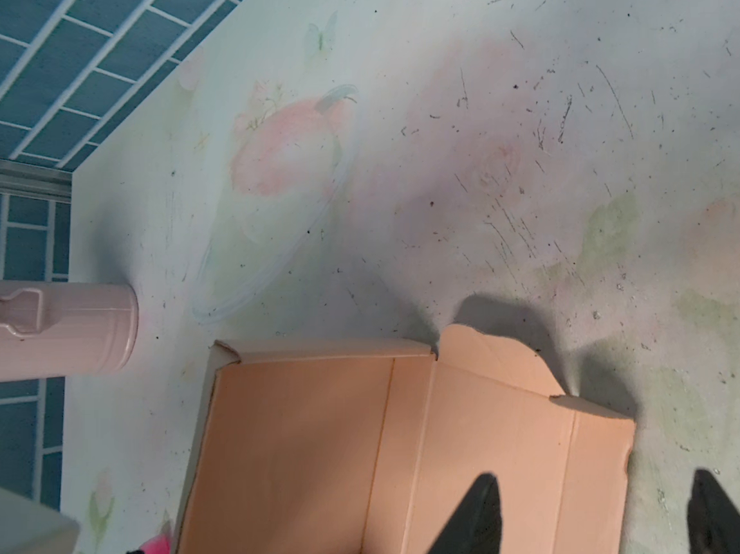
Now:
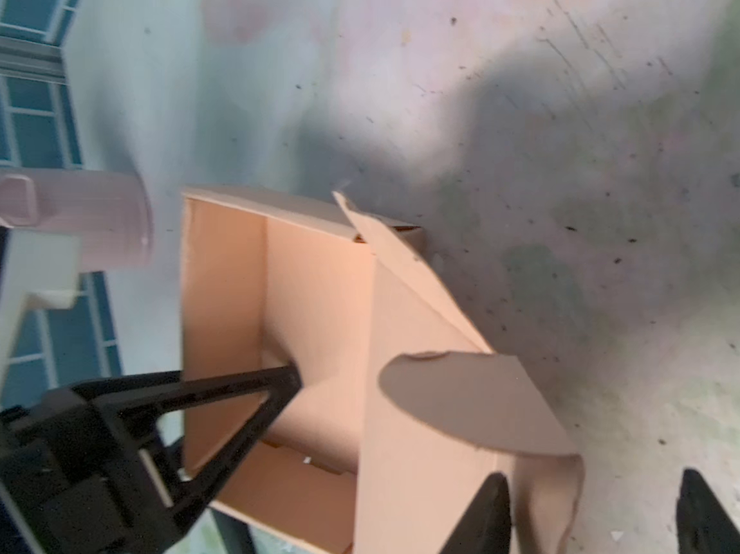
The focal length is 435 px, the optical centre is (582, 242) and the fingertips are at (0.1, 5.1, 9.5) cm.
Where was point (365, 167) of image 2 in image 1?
[356, 294]
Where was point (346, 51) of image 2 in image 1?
[351, 212]
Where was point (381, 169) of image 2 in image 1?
[368, 296]
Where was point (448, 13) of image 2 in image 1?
[429, 198]
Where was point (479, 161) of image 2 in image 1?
[441, 295]
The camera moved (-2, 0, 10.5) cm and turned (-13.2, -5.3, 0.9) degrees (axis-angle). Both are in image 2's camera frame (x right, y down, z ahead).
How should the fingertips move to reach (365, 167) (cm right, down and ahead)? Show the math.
Match in image 1: (356, 294)
Lens distortion: small
Corrected for the turn = (356, 294) rotated by (13.2, 5.3, -0.9) degrees = (405, 196)
Disparity in x = 405 − 365 = 40 px
Pixels from centre = 405 − 582 = -177 px
Depth = (focal length × move right − pixels from centre × move ahead) ÷ disparity = (435 × (-2) − (-177) × 10.5) ÷ 40 = (-870 − (-1858.5)) ÷ 40 = 988.5 ÷ 40 = 24.7 cm
Right of the camera ≈ -12.3 cm
Down from the camera ≈ -4.0 cm
From the fingertips = (right, down, depth) − fingertips = (-12.3, -4.0, 24.7) − (0.1, 5.1, 9.5) = (-12.4, -9.1, 15.2) cm
Between the fingers? no
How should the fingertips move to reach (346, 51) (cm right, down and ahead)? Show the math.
Match in image 1: (351, 212)
Lens distortion: small, but non-square pixels can throw off triangulation
Depth ≈ 24.8 cm
Right of the camera ≈ -13.5 cm
Down from the camera ≈ -10.2 cm
From the fingertips = (right, down, depth) − fingertips = (-13.5, -10.2, 24.8) − (0.1, 5.1, 9.5) = (-13.6, -15.3, 15.3) cm
Between the fingers? no
